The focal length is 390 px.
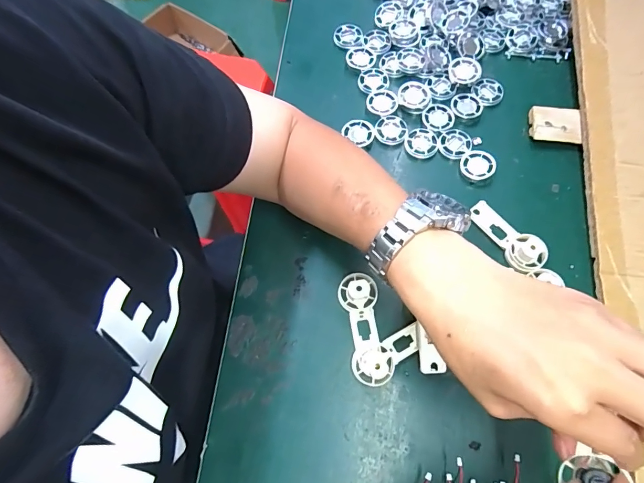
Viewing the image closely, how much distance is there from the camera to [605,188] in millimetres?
415

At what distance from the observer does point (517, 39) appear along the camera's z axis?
51.0 cm

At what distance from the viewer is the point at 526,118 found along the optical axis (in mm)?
474

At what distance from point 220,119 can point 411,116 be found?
10.58 inches

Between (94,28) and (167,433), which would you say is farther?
(167,433)

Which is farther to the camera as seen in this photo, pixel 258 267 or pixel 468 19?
pixel 468 19

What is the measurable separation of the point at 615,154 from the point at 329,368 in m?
0.400

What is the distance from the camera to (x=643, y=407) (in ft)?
0.606

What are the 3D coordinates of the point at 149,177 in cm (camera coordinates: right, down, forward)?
(-11.0, -4.1, 26.1)

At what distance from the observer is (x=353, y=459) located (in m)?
0.354

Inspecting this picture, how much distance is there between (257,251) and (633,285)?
39.2 cm

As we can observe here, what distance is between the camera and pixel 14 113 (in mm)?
191

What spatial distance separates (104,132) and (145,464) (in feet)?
0.710

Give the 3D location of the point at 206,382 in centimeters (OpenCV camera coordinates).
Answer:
(-11.6, 14.3, 40.6)

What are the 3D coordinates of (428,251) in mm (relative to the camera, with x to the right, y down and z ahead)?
(70, 6, 252)

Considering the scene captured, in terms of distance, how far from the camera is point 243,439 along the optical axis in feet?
1.198

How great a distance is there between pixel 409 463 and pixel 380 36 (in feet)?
1.678

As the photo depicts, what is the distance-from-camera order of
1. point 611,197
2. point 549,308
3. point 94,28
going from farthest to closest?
point 611,197, point 94,28, point 549,308

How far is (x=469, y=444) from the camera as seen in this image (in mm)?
352

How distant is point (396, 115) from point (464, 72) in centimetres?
10.7

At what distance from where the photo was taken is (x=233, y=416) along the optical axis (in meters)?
0.374

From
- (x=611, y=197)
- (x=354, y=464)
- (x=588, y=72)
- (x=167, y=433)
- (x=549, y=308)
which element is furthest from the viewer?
(x=588, y=72)

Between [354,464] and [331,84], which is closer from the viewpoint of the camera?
[354,464]
